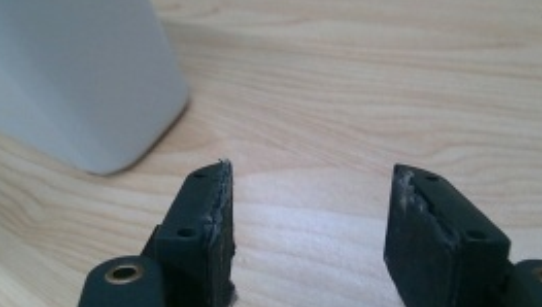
From where the picture was taken, point column 27, row 268 is about 0.19 meters away.
Point column 442, row 190 sits 0.09 meters from the camera.
Point column 40, row 169 sits 0.23 meters from the camera.
Comparing point column 398, row 143 with point column 462, row 295, the nearer to the camera is point column 462, row 295.
Measured in 3D, the distance from point column 376, row 38 to point column 398, row 143 is 0.07 meters.
The distance between the lens and point column 376, row 38 is 0.24 meters.
